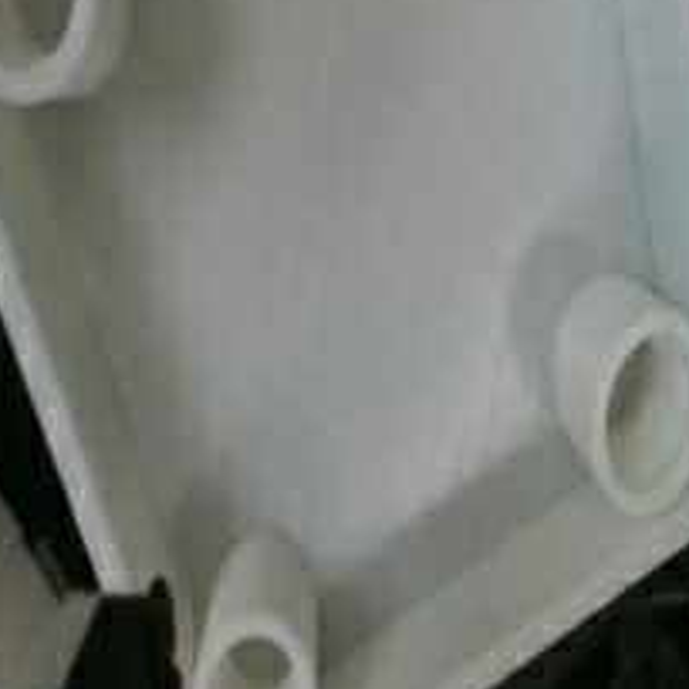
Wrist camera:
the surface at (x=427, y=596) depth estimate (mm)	172
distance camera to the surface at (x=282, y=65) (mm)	140
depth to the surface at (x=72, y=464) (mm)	126
